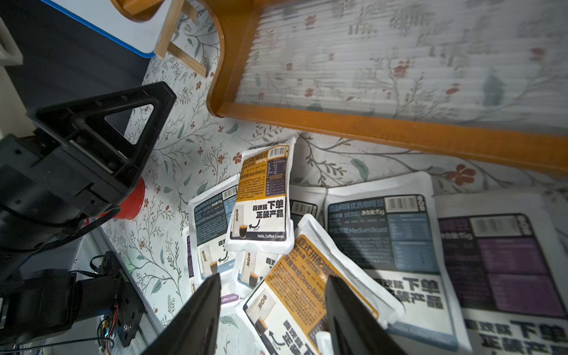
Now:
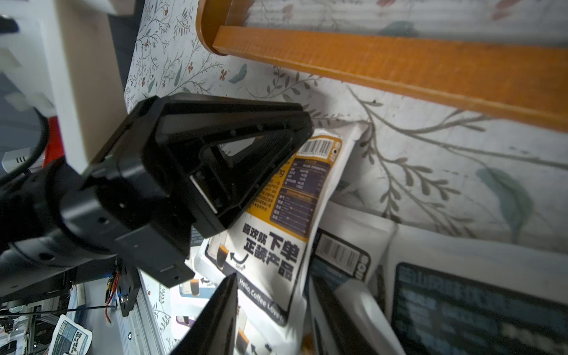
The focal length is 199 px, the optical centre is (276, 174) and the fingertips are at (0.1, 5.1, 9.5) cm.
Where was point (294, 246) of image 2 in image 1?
[280, 200]
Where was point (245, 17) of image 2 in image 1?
[235, 97]
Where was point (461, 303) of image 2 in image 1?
[349, 210]
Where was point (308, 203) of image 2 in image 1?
[281, 178]
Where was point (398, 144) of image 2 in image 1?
[321, 155]
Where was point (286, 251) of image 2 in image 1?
[278, 205]
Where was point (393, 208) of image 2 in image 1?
[324, 183]
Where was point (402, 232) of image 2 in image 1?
[330, 191]
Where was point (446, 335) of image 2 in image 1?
[346, 225]
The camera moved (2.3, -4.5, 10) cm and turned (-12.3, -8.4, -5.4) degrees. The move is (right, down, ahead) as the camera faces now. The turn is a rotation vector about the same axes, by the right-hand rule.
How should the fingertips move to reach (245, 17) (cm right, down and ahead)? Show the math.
Same point in image 1: (235, 97)
Lens distortion: small
Without the rotation = (235, 97) rotated by (12.3, 8.4, 5.4) degrees = (272, 42)
Parallax in x = 272 - 245 = 27 px
Pixels from centre = 272 - 276 = -4 px
Depth = (focal length * move right - pixels from centre * move ahead) / parallax = (199 * 2.3 - (-4) * 10) / 27 = (457.7 - (-40)) / 27 = 497.7 / 27 = 18.4 cm
Right of the camera ~ -2.8 cm
Down from the camera ~ -13.5 cm
Offset = (right, down, depth) - fingertips = (-2.8, -13.5, 18.4) - (0.1, 5.1, 9.5) = (-2.9, -18.6, 8.9) cm
Would the fingertips close on that exact spot? no
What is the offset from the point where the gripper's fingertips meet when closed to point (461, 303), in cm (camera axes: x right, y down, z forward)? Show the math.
Same point in image 1: (349, 210)
Lens distortion: small
Without the rotation = (349, 210) rotated by (12.3, 8.4, 5.4) degrees = (380, 176)
Parallax in y = 176 - 303 = -127 px
Pixels from centre = 176 - 174 = 2 px
Depth = (focal length * move down - pixels from centre * move ahead) / parallax = (199 * (-4.5) - 2 * 10) / (-127) = (-895.5 - 20) / (-127) = -915.5 / (-127) = 7.2 cm
Right of the camera ~ 6.7 cm
Down from the camera ~ 4.4 cm
Offset = (right, down, depth) - fingertips = (6.7, 4.4, 7.2) - (0.1, 5.1, 9.5) = (6.6, -0.7, -2.3) cm
Would the fingertips close on that exact spot? no
